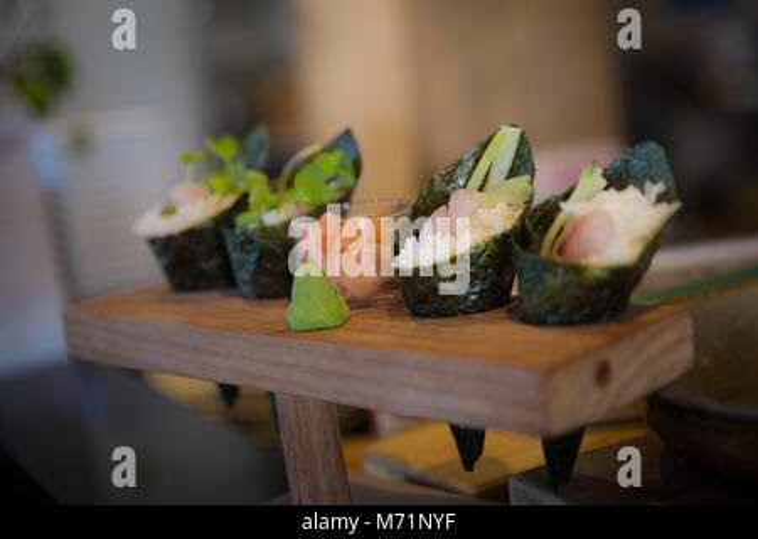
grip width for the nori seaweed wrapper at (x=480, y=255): 0.04 m
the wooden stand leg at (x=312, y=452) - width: 0.02 m
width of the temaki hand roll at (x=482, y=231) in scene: 0.04 m
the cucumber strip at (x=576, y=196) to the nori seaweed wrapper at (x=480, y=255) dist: 0.04 m
